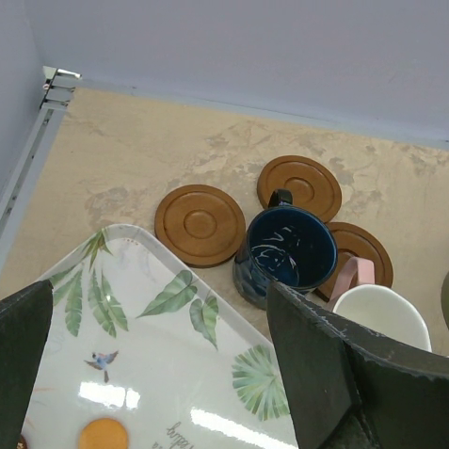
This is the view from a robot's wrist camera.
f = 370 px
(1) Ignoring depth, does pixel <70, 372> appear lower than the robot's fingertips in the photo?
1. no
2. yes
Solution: 2.
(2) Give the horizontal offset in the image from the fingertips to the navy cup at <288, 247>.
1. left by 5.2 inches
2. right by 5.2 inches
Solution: 2.
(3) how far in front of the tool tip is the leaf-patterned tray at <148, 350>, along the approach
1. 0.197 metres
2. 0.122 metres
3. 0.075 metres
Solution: 3.
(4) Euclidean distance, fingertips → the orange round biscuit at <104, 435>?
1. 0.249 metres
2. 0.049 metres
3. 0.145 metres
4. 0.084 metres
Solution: 1.
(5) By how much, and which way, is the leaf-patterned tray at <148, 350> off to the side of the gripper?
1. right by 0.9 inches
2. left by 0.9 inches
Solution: 2.
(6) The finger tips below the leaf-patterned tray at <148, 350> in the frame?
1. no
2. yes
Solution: 1.
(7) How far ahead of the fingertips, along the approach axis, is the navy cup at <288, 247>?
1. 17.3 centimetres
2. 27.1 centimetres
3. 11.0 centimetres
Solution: 1.
